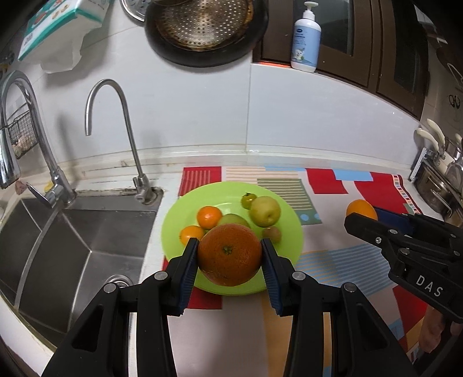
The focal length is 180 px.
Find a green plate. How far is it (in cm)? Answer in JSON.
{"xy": [224, 195], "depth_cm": 33.4}
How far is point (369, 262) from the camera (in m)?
0.23
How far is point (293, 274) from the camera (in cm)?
7.8
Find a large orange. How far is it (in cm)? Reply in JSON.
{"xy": [230, 249], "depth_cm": 9.6}
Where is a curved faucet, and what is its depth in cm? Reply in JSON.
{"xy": [145, 195], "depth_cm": 32.8}
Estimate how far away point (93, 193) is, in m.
0.37
